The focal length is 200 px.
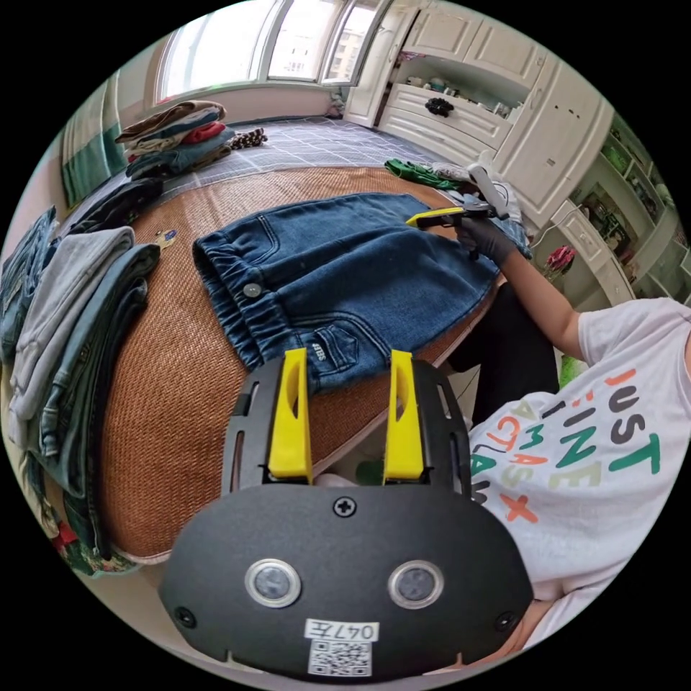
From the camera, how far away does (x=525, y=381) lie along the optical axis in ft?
1.344

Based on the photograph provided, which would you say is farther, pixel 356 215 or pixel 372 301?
pixel 356 215

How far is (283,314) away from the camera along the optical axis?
0.887 feet

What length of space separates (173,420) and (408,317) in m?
0.398

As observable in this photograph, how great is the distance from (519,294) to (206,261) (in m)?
0.735

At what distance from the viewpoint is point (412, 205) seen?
2.058 feet

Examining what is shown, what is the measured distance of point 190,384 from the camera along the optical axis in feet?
0.713

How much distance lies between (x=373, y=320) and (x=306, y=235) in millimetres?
249

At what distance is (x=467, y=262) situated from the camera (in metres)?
0.510

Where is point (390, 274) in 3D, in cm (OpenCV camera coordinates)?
(8.2, -14.9, 37.1)

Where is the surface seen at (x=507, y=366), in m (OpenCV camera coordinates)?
(0.462, 0.043, 0.479)

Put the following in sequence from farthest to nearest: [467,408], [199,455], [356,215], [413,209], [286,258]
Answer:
[467,408]
[413,209]
[356,215]
[286,258]
[199,455]

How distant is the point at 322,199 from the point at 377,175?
528 millimetres

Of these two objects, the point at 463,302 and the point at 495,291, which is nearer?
the point at 463,302

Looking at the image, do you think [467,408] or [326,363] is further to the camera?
[467,408]

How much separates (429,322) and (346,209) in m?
0.411

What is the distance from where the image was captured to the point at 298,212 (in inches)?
16.51

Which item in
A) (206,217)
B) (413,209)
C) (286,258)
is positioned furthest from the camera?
(413,209)

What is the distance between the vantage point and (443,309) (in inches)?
15.40

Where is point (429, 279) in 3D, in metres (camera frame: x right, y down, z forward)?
(0.178, -0.157, 0.407)

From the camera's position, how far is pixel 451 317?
1.260 ft

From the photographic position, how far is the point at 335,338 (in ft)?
0.944

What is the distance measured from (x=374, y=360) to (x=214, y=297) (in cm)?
25.8
